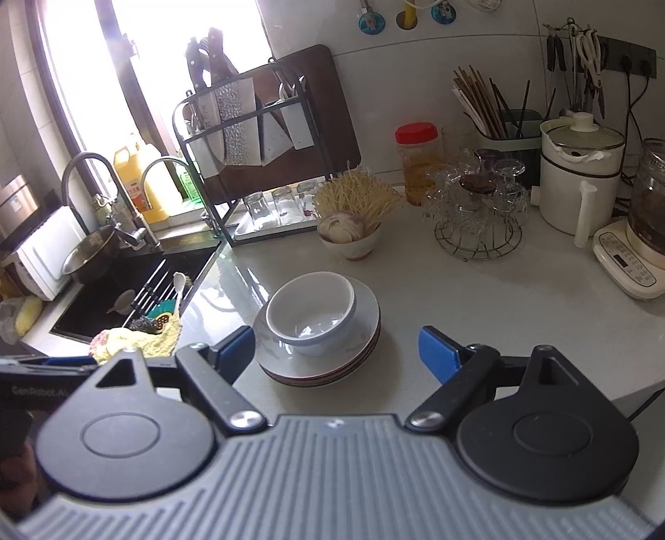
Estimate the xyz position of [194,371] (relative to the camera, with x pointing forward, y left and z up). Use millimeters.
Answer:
(74, 39, -32)

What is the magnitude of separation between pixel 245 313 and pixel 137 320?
1.298 feet

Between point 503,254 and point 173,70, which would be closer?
point 503,254

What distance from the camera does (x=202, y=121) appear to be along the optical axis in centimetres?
55.0

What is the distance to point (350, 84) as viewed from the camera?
60.7cm

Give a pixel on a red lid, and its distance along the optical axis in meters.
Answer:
(416,132), 0.578 meters

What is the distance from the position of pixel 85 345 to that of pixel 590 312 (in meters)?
1.06

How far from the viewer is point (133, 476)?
0.03 m

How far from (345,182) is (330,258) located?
148 millimetres

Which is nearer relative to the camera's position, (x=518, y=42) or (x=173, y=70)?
(x=518, y=42)

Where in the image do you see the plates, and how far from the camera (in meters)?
(333,366), 0.343 meters

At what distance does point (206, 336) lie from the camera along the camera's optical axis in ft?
1.67

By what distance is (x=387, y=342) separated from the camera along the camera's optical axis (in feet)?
1.34

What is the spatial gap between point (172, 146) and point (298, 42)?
0.62 metres

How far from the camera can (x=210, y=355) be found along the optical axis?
0.10 m

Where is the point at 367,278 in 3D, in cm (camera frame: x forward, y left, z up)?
(52.5, -5.1, -3.8)

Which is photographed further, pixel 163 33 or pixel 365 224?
pixel 163 33

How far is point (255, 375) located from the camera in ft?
1.37

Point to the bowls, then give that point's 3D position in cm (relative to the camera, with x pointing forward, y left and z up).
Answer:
(312, 316), at (45.5, 3.8, -9.0)

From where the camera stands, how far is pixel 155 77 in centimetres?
73.6
